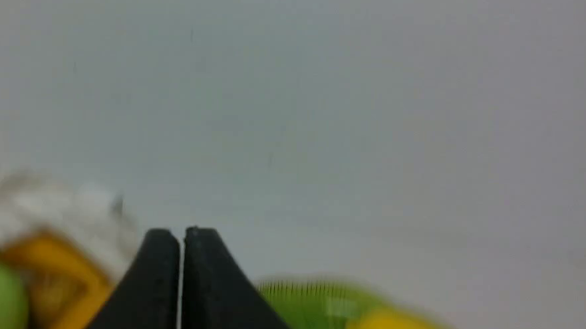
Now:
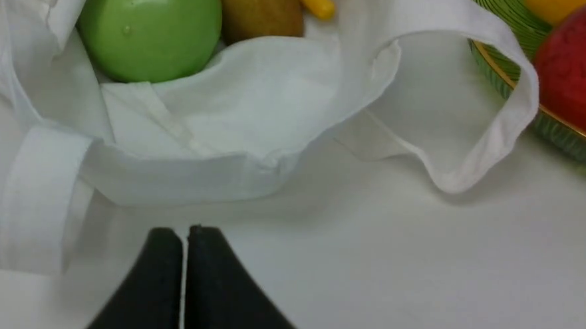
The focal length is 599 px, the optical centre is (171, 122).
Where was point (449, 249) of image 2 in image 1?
out of view
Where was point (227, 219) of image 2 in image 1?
out of view
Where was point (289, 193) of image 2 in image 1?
out of view
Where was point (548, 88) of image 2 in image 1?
out of view
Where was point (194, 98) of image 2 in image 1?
out of view
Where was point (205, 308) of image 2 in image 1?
on the gripper
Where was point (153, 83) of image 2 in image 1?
out of view
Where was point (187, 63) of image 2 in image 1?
out of view
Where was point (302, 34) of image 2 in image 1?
out of view
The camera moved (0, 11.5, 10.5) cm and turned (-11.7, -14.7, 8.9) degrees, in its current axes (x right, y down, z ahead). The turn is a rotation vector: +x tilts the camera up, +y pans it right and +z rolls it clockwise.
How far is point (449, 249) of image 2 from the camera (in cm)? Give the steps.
Same point in image 1: out of view, so can't triangulate
Depth ≈ 27.8 cm
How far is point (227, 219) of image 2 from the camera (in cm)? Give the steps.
Same point in image 1: out of view, so can't triangulate
Depth ≈ 29.4 cm
